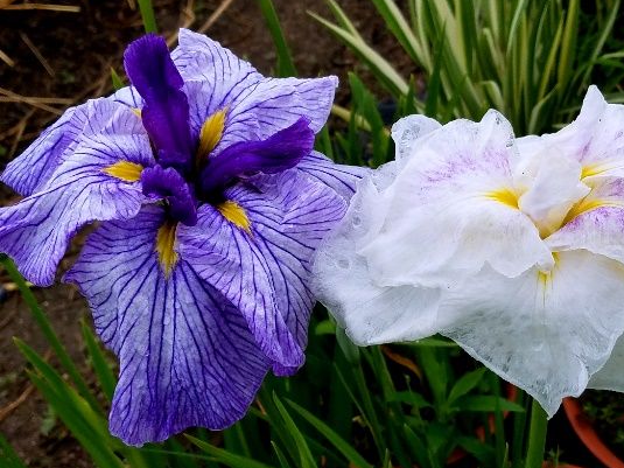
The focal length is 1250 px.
| depth at the ruffled white petal at x=454, y=211 | 501mm. |
| farther object (the white iris flower at x=541, y=252 | pixel x=25, y=446) | Pixel x=25, y=446. |
| pixel x=198, y=287 distance to camera | 542mm. |
| pixel x=107, y=327 camera depth | 543mm. |
| distance from camera to pixel x=519, y=193 | 510mm. |
| estimated 3D distance, the white iris flower at x=541, y=252 to the ruffled white petal at x=454, y=211 | 41mm. |
| distance pixel x=25, y=446 to pixel x=198, y=287 | 701mm. |
